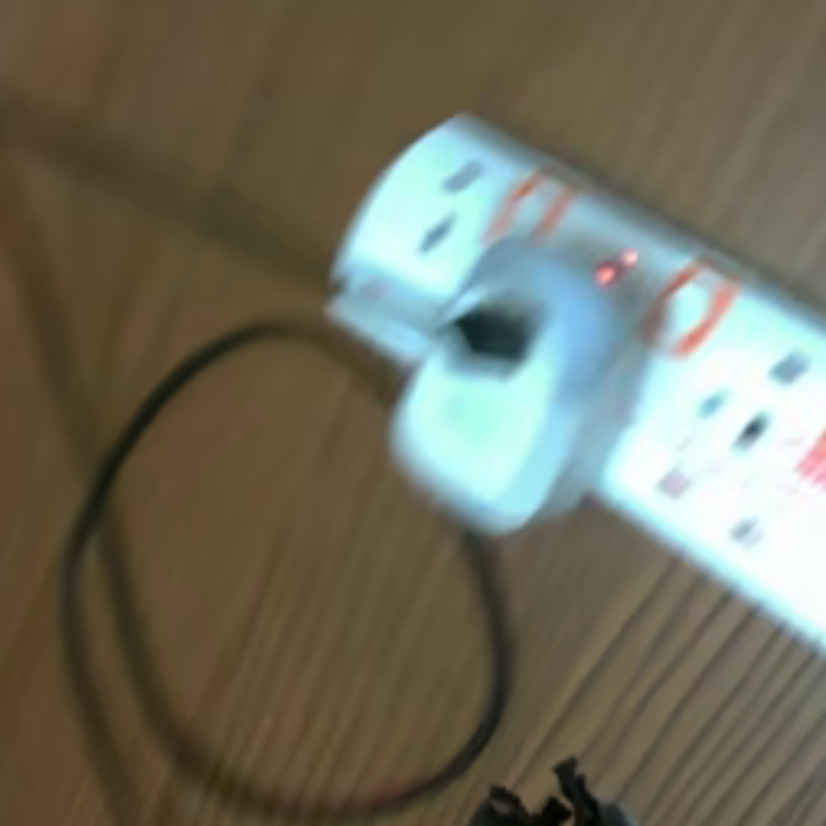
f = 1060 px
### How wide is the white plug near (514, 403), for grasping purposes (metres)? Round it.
Approximately 0.05 m.

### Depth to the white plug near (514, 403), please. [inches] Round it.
Roughly 10 in.

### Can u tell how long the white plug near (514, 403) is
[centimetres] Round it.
It's about 7 cm long.

